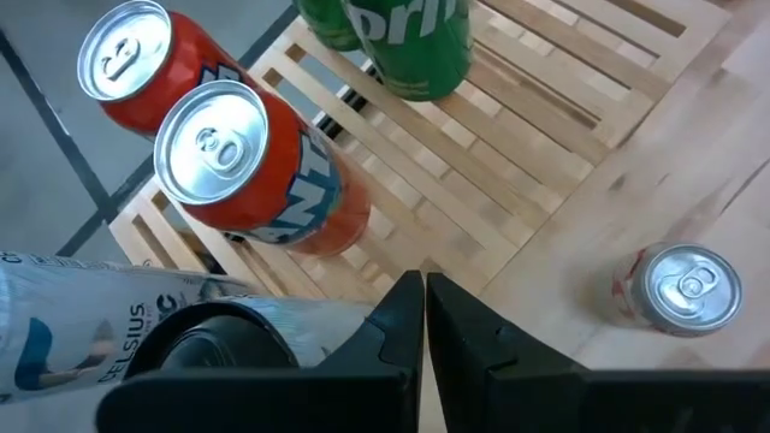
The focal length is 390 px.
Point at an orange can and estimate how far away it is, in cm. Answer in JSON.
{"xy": [150, 54], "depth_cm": 17.7}
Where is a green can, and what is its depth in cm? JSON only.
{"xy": [413, 31], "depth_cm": 19.4}
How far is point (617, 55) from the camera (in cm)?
24.4
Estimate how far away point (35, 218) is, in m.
1.741
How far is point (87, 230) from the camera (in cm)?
164.5
